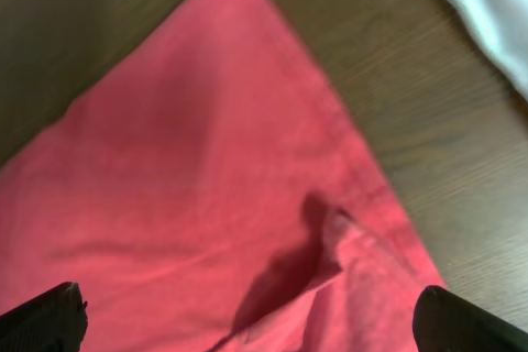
Would the red cloth at (x=168, y=201) mostly fit inside a crop of the image's left half? Answer in JSON. Answer: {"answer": "yes"}
Sweeping sideways from the photo's centre, which direction gets you to the red cloth at (x=168, y=201) before you hit the edge, right or left? Answer in JSON. Answer: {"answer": "left"}
